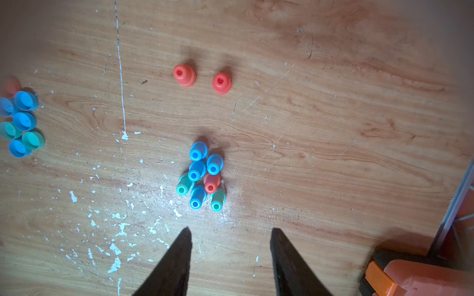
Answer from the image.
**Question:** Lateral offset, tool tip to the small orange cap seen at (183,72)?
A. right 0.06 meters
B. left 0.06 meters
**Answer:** B.

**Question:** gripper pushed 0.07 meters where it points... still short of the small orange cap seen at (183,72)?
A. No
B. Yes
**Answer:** B.

